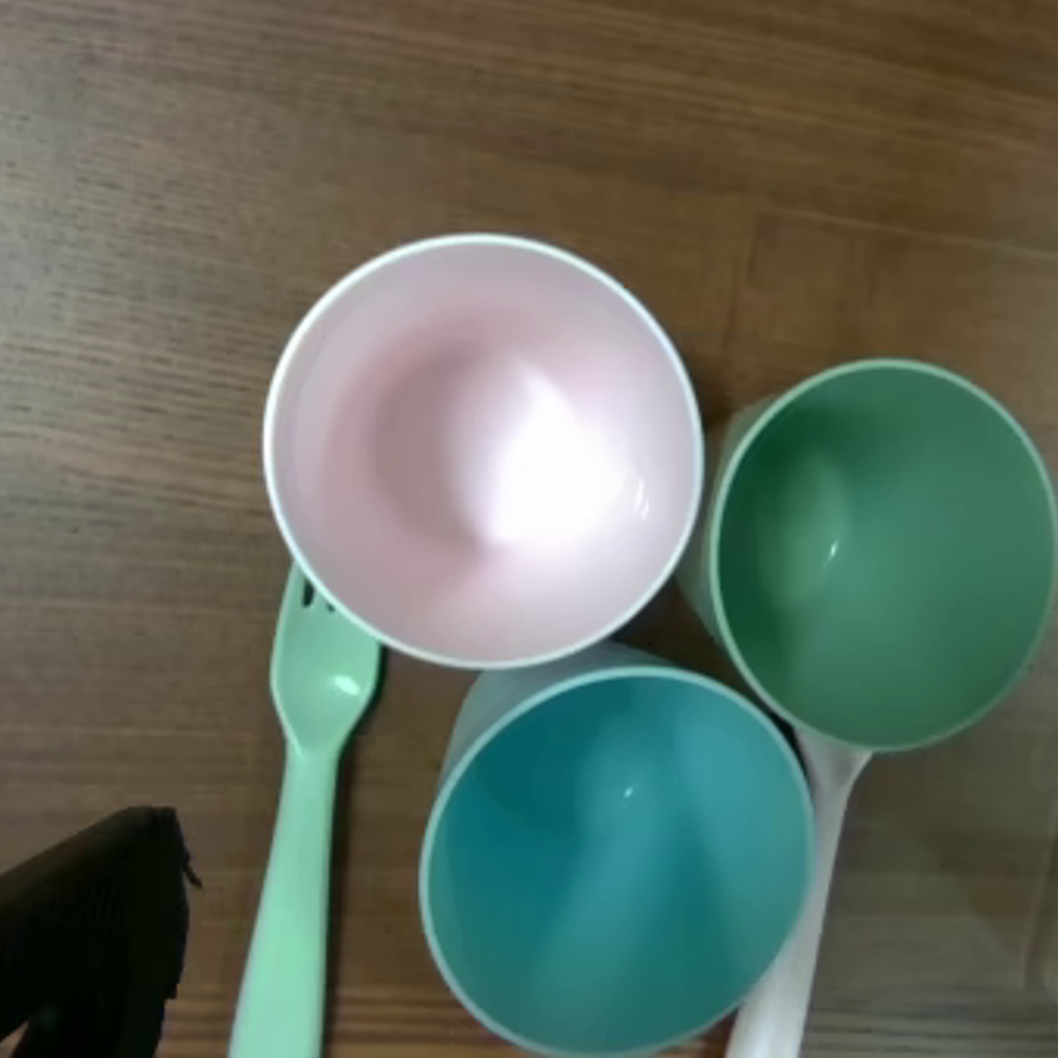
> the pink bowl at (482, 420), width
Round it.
8 cm
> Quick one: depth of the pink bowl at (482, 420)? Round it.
25 cm
